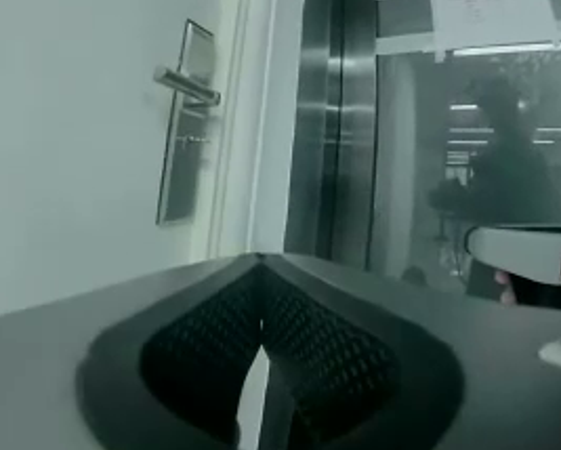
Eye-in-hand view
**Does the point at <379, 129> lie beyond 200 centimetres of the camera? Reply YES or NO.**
NO

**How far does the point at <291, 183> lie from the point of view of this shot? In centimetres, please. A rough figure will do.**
78

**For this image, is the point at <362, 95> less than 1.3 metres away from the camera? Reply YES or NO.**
YES

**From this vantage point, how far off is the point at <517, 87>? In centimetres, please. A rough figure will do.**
63

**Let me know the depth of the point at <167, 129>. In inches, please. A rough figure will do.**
18

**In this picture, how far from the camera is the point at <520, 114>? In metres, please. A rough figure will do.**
0.64

